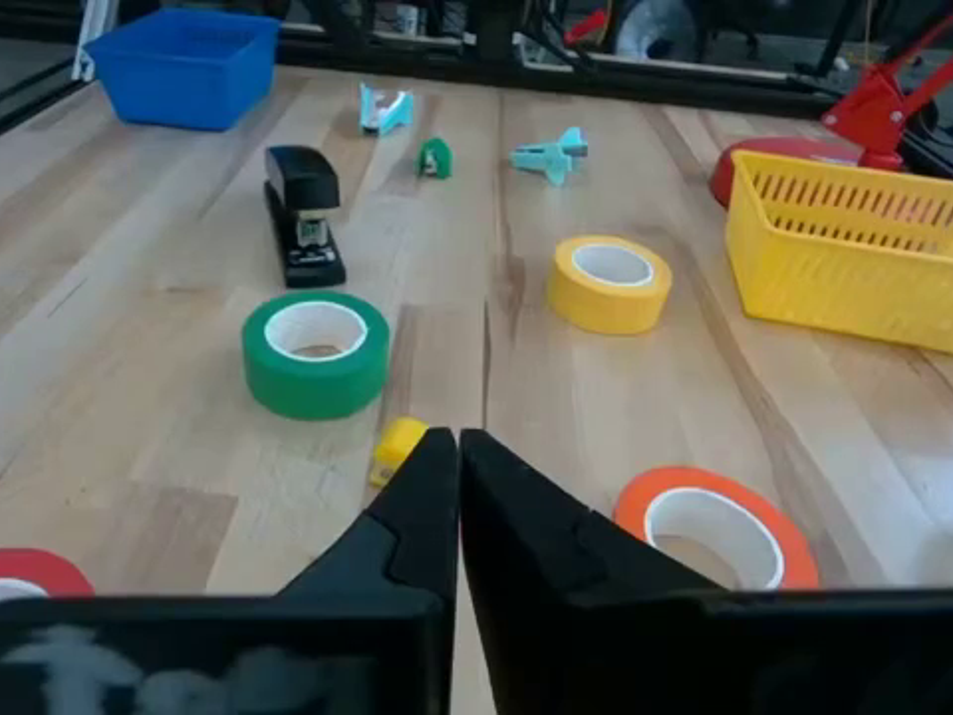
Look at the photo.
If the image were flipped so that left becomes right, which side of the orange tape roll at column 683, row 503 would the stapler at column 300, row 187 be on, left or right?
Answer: right
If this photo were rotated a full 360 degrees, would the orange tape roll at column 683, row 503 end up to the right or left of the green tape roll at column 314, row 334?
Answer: right
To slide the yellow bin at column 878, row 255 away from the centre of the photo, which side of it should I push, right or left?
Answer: left
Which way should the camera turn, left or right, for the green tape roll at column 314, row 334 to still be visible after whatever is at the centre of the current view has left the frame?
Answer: left
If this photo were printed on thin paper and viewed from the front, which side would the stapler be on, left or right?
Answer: left
